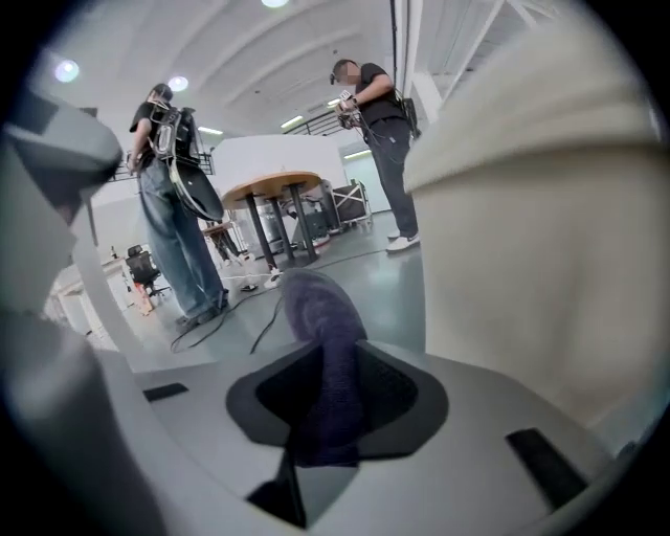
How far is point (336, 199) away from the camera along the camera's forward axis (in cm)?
257.6

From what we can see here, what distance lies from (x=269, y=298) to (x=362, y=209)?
213.3 centimetres

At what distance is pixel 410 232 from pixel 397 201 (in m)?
0.253

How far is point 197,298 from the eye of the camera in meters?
0.756

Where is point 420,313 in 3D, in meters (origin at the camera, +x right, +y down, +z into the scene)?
(0.294, 0.177, 0.500)

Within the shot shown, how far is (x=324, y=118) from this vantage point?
405.3cm

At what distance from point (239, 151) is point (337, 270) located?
188.76 inches

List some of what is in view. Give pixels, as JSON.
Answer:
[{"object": "cloth", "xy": [319, 315]}, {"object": "bin", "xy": [544, 231]}]

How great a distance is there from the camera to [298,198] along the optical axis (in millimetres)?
1384

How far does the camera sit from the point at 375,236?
188.1cm

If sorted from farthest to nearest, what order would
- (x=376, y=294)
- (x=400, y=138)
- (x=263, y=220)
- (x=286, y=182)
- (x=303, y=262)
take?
(x=263, y=220) > (x=303, y=262) > (x=286, y=182) > (x=400, y=138) > (x=376, y=294)

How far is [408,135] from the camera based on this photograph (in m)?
0.874

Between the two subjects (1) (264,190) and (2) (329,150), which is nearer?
(1) (264,190)

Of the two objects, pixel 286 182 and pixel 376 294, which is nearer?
pixel 376 294

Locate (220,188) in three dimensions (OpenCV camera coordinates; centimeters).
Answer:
(-360.1, -229.9, 400.0)

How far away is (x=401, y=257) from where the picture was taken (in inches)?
41.23

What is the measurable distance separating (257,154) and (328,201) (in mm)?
2695

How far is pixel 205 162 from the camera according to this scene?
3.872m
